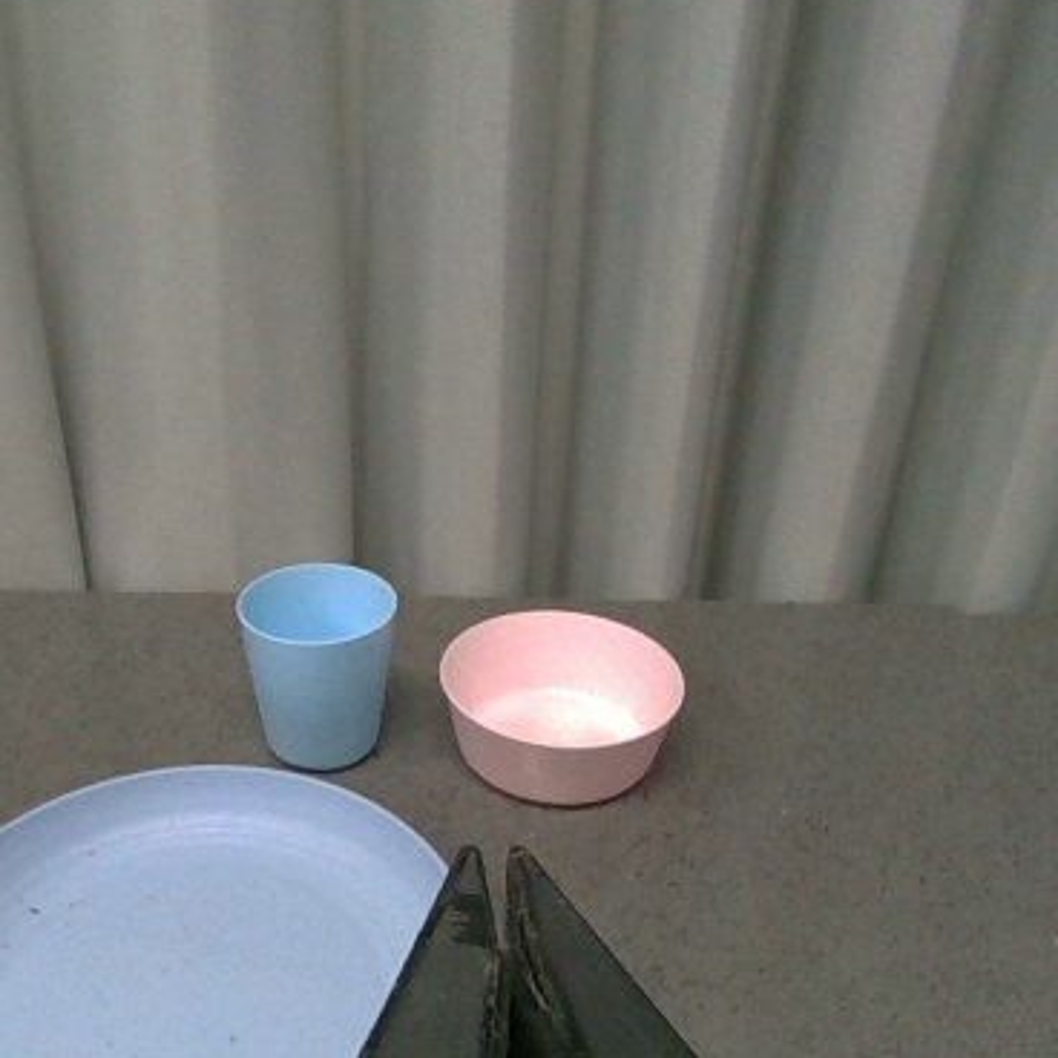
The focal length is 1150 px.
Would the pink bowl located at [562, 697] make it through a 200 millimeters-wide passage?

yes

Length of the straight line joining the plate located at [122, 1013] and the pink bowl located at [562, 697]? No need to be exact.

290 millimeters

Where along the depth axis is the plate located at [122, 1013], counting from the camera? No need to be exact.

435 millimeters

